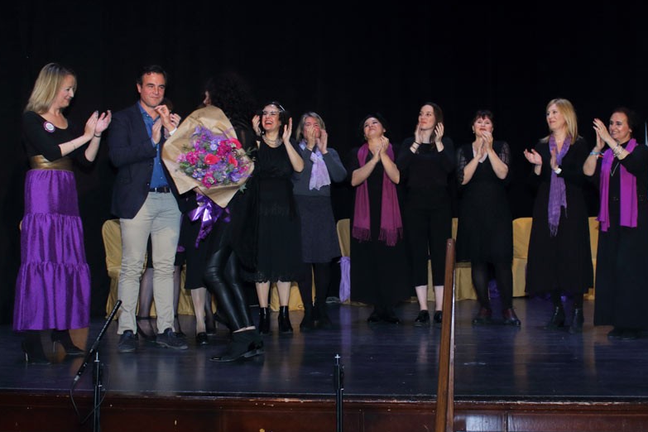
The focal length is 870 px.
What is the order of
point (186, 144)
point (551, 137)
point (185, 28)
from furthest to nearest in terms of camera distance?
1. point (185, 28)
2. point (551, 137)
3. point (186, 144)

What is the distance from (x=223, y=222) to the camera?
4.19m

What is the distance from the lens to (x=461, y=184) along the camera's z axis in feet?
18.3

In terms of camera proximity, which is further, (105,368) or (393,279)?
(393,279)

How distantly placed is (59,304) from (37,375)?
1.67 ft

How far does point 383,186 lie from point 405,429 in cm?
261

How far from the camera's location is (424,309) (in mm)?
5746

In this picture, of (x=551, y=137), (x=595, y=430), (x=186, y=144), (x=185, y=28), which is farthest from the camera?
(x=185, y=28)

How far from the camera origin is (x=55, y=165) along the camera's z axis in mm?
4390

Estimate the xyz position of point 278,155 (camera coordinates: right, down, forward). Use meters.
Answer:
(-0.27, -0.36, 5.16)

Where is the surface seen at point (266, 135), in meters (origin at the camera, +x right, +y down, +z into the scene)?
(-0.34, -0.48, 5.18)

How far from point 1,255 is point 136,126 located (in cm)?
197

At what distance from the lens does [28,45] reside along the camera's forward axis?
19.9 ft

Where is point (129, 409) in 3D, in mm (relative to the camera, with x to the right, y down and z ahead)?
(-773, 769, 3488)

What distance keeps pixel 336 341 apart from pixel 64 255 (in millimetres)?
1580

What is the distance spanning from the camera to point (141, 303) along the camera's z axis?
5.09 m

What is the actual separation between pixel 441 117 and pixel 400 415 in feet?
8.84

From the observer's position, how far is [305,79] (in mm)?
7300

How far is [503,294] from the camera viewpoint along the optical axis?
5588 millimetres

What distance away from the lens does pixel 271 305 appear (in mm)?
7011

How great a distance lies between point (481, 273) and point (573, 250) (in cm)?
63

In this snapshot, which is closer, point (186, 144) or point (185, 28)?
point (186, 144)

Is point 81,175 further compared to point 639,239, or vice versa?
point 81,175
